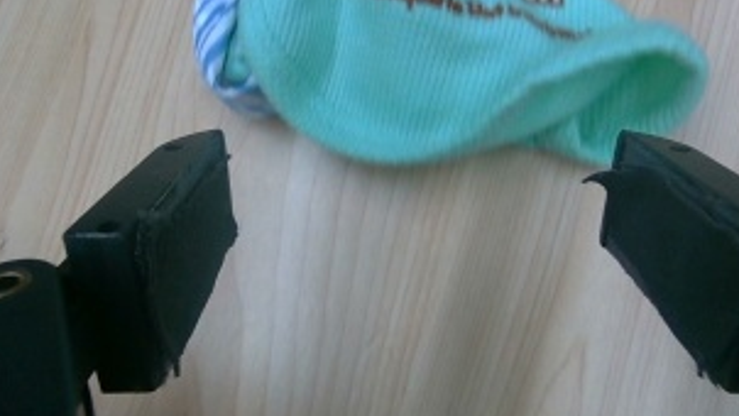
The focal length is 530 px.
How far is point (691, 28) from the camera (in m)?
0.180
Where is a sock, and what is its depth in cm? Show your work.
Pixel: (431, 42)
Opposite edges: (241, 20), (637, 20)
Size in pixels = 637 − 241 = 396 px
Physical size ≈ 13.4 cm
Depth = focal length × physical size ÷ size in pixels = 530 × 13.4 ÷ 396 = 17.9 cm
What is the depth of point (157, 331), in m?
0.075
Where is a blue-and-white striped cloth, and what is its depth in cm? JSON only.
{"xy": [241, 99], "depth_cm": 19.3}
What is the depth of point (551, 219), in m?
0.177
